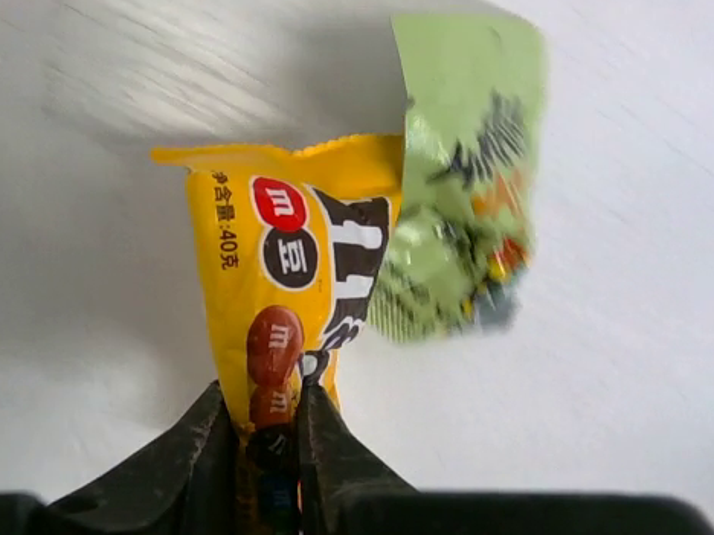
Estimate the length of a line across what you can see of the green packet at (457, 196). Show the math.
Physical size ≈ 9.8 cm
Opposite edges: (446, 333), (472, 14)
Size in the image = √((472 − 446)² + (333 − 14)²) = 320 px
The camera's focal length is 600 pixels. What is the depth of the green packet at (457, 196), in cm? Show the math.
Distance = focal length × physical size / size in the image = 600 × 9.8 / 320 = 18.4 cm
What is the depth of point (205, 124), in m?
0.159
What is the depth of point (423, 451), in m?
0.223
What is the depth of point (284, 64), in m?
0.160
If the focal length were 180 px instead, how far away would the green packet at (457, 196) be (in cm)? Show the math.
Distance = focal length × physical size / size in the image = 180 × 9.8 / 320 = 5.5 cm
